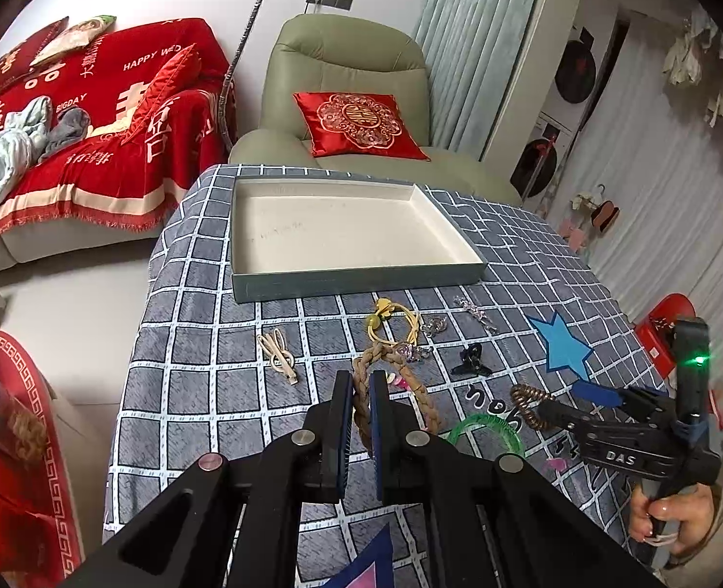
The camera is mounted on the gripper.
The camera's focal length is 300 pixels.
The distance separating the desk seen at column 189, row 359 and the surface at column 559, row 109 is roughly 231.2 centimetres.
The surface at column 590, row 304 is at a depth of 42.3 centimetres.
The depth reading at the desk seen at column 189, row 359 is 20.7 centimetres.
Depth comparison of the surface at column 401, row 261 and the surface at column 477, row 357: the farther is the surface at column 401, row 261.
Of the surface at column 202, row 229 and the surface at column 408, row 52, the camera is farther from the surface at column 408, row 52.
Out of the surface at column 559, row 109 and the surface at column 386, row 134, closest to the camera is the surface at column 386, row 134.
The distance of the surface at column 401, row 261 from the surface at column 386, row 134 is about 78.0 centimetres.
